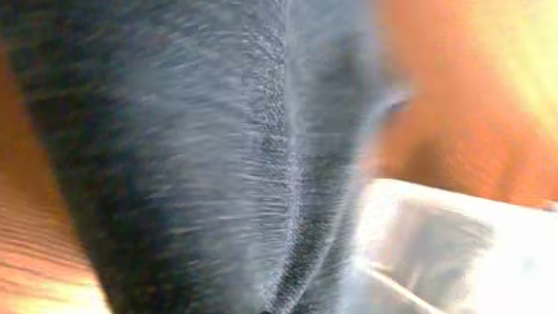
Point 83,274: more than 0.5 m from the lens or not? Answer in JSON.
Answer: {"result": false}
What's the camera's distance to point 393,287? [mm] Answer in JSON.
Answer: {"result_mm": 315}
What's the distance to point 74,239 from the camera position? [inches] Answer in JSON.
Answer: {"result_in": 8.1}
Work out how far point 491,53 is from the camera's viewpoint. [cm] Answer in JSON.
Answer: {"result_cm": 44.8}
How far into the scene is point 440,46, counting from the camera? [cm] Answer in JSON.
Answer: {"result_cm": 38.6}
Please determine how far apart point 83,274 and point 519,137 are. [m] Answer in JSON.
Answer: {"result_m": 0.504}
